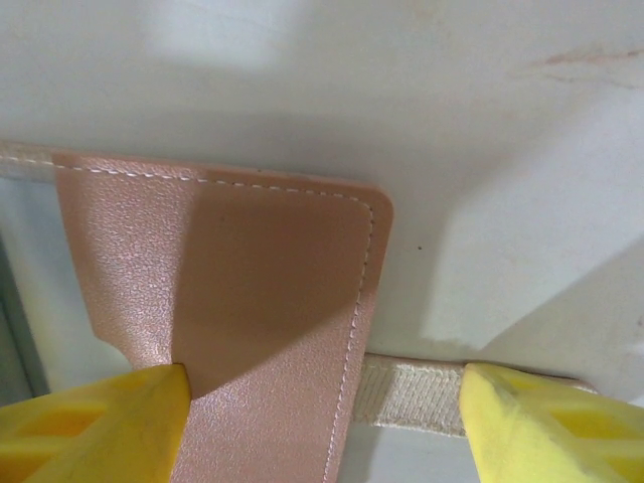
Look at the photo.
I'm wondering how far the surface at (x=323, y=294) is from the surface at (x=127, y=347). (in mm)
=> 46mm
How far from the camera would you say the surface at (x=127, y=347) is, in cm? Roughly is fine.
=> 9cm
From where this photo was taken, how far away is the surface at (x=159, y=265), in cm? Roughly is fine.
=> 8cm
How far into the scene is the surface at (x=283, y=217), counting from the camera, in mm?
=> 70mm
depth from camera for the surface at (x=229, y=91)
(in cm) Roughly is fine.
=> 6cm
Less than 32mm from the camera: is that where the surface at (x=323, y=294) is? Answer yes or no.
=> no
